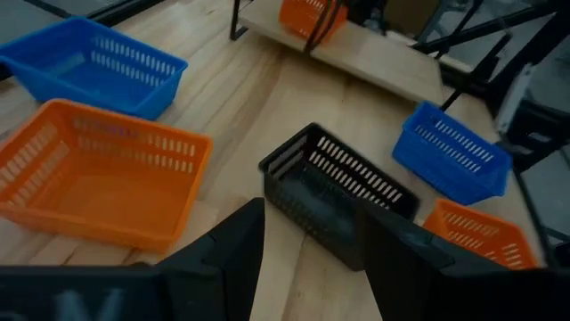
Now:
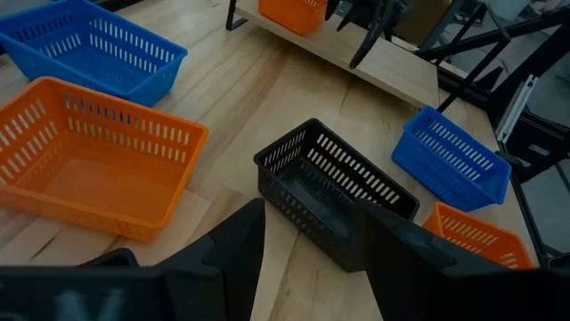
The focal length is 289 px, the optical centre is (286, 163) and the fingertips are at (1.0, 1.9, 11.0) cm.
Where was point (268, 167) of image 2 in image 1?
[272, 173]
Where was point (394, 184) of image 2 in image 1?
[396, 182]
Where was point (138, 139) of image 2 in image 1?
[146, 153]
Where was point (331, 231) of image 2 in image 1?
[336, 232]
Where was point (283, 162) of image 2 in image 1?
[287, 167]
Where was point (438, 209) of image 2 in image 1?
[440, 205]
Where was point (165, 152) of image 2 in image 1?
[172, 163]
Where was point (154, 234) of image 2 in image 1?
[168, 245]
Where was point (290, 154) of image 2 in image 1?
[293, 159]
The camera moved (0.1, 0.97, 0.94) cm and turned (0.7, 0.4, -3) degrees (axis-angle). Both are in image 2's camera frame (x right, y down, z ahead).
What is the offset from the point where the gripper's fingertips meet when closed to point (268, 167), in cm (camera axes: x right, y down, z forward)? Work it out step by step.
Match in image 1: (272, 173)
Lens distortion: small
Without the rotation = (272, 173) rotated by (-0.7, -0.4, 3) degrees = (269, 176)
Parallax in y = 176 - 167 = 9 px, too small to triangulate
Estimated depth: about 31.2 cm
Right of the camera = (x - centre x) * depth / focal length = (268 - 286) * 31.2 / 289 = -1.9 cm
Down from the camera = (y - centre y) * depth / focal length = (167 - 163) * 31.2 / 289 = 0.4 cm
From the fingertips = (right, down, depth) - fingertips = (-1.9, 0.4, 31.2) - (1.0, 1.9, 11.0) = (-2.9, -1.5, 20.2) cm
Would closing now pinch that exact spot? no
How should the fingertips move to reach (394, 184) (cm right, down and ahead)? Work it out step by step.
Match in image 1: (396, 182)
Lens distortion: small
Without the rotation = (396, 182) rotated by (-0.7, -0.4, 3) degrees = (393, 191)
Parallax in y = 191 - 184 = 7 px, too small to triangulate
Estimated depth: about 32.0 cm
Right of the camera = (x - centre x) * depth / focal length = (394 - 286) * 32.0 / 289 = 12.0 cm
Down from the camera = (y - centre y) * depth / focal length = (184 - 163) * 32.0 / 289 = 2.3 cm
From the fingertips = (right, down, depth) - fingertips = (12.0, 2.3, 32.0) - (1.0, 1.9, 11.0) = (11.0, 0.4, 21.0) cm
Would closing now pinch that exact spot? no
